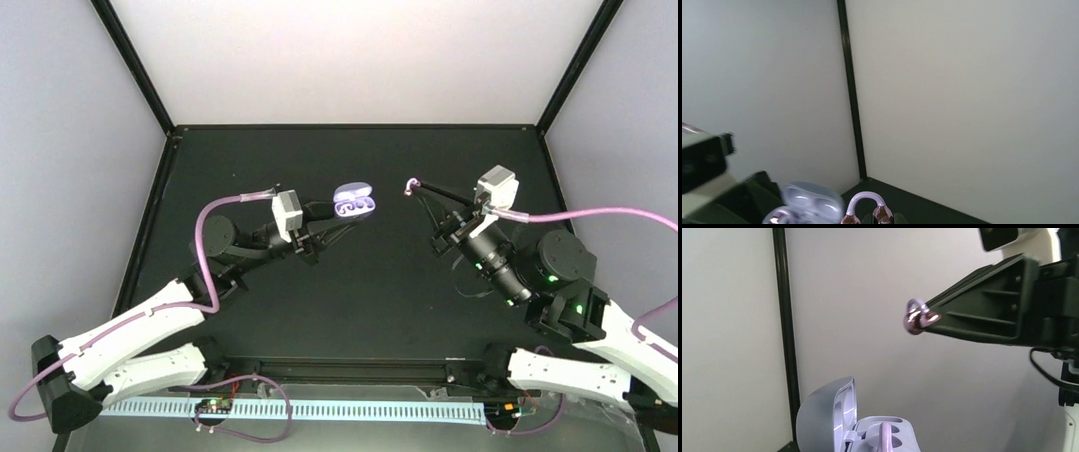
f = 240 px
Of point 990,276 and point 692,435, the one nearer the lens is point 990,276.
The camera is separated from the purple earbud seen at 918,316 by 158mm.
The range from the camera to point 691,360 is 586mm.
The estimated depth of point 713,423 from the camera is 639mm.
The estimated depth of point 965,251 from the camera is 637mm.
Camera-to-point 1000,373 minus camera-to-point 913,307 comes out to 488mm.
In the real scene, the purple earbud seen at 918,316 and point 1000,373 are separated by 589mm, point to point.
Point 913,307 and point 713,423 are 712mm apart.
